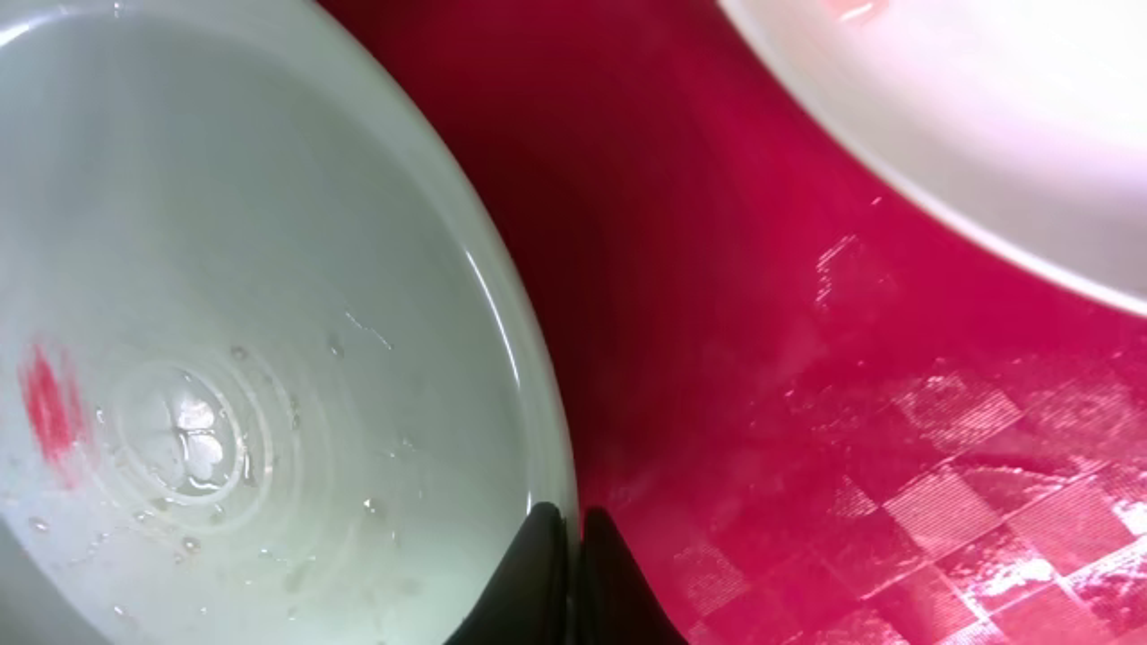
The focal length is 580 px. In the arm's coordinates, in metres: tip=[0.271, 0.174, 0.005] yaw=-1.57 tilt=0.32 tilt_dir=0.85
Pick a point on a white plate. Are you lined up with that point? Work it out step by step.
White plate: at (284, 450)
Going straight down, the gripper lands at: (584, 495)
Offset right in the image ~ -0.062 m
Offset up in the image ~ 0.003 m
Image right, in the arm's axes = (cos(yaw), sin(yaw)) = (cos(-1.57), sin(-1.57)) = (0.001, -1.000)
Image up, in the arm's axes = (-sin(yaw), cos(yaw)) = (1.000, 0.001)
Move = offset right * image right + offset up * image up = -0.062 * (0.001, -1.000) + 0.003 * (1.000, 0.001) = (0.003, 0.062) m
Goal = tip + move = (0.271, 0.174) + (0.003, 0.062) = (0.274, 0.236) m
Length of the move = sqrt(0.003**2 + 0.062**2) = 0.062 m
Lined up (within 0.02 m)? 0.062 >= 0.02, so no
